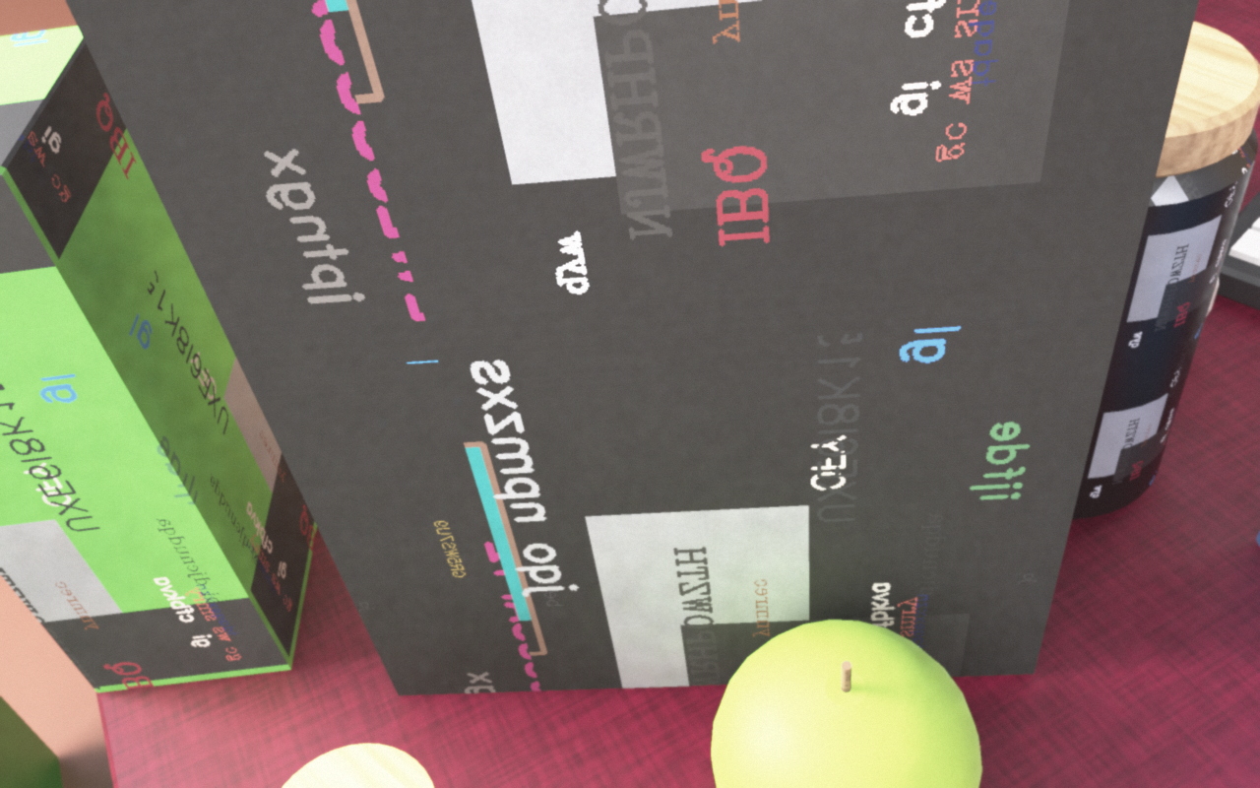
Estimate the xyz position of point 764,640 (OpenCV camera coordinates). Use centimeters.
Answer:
(3.9, 7.2, 32.7)

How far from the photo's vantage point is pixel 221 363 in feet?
1.12

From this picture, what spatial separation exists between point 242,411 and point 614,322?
0.16 meters

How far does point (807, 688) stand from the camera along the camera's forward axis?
0.891ft

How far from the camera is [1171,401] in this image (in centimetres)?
34.3

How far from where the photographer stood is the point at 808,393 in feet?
0.84

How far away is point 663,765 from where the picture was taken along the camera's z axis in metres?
0.33

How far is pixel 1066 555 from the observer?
365mm

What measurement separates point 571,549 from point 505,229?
104 millimetres

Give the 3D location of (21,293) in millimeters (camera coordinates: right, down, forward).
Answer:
(-139, -23, 257)

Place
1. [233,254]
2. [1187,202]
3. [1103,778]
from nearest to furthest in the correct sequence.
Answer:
1. [233,254]
2. [1187,202]
3. [1103,778]

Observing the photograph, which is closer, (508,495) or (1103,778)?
(508,495)

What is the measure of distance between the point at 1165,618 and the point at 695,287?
206mm

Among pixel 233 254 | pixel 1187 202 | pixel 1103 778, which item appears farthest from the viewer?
pixel 1103 778

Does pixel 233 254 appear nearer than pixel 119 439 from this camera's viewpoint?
Yes

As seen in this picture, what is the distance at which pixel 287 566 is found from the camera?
375 mm

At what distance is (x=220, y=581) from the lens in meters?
0.33

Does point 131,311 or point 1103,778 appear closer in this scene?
point 131,311

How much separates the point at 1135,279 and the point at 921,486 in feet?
0.28

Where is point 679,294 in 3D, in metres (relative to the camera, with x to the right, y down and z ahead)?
(0.011, -0.021, 0.239)

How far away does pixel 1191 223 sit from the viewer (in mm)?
288

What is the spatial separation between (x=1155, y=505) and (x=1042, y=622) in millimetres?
88

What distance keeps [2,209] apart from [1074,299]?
23.0 cm
